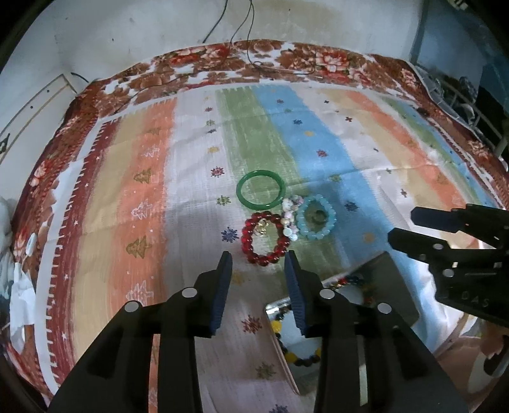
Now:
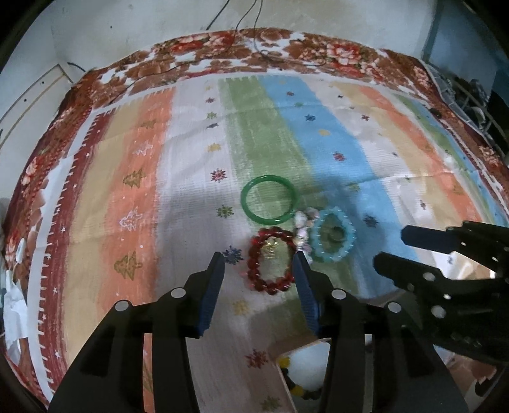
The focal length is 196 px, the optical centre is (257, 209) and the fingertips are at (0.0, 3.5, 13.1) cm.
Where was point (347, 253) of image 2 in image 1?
[329, 232]
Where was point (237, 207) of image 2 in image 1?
[234, 196]
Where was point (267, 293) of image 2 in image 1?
[259, 264]
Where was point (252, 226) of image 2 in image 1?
[246, 211]
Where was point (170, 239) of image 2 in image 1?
[177, 223]
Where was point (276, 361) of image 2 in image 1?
[269, 326]
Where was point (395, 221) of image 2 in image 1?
[376, 206]
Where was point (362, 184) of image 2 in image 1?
[343, 175]
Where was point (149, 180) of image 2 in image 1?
[158, 177]
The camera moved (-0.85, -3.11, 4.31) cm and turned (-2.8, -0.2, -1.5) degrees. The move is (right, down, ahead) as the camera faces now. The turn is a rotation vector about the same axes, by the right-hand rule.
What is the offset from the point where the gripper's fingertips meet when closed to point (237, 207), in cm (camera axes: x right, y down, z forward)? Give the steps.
Match in image 1: (234, 196)
Lens distortion: small
With the camera's turn undone = (234, 196) rotated by (2.8, 0.2, 1.5) degrees = (235, 186)
Disparity in y = 186 - 207 = -21 px
Pixels from centre = 186 - 209 = -23 px
Depth = (focal length × move down - pixels from centre × move ahead) / disparity = (196 × (-3.11) - (-23) × 4.31) / (-21) = (-609.56 - (-99.13)) / (-21) = -510.43 / (-21) = 24.3 cm
Right of the camera = (x - centre x) × depth / focal length = (237 - 257) × 24.3 / 196 = -2.5 cm
Down from the camera = (y - centre y) × depth / focal length = (207 - 209) × 24.3 / 196 = -0.2 cm
Offset = (right, down, depth) - fingertips = (-2.5, -0.2, 24.3) - (0.0, 3.5, 13.1) = (-2.5, -3.7, 11.2) cm
Between the fingers? no
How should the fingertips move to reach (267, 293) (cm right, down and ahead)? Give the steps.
Match in image 1: (259, 264)
Lens distortion: too large to triangulate
Estimated depth ≈ 19.2 cm
Right of the camera ≈ 1.0 cm
Down from the camera ≈ 8.7 cm
Offset = (right, down, depth) - fingertips = (1.0, 8.7, 19.2) - (0.0, 3.5, 13.1) = (1.0, 5.2, 6.1) cm
Between the fingers? no
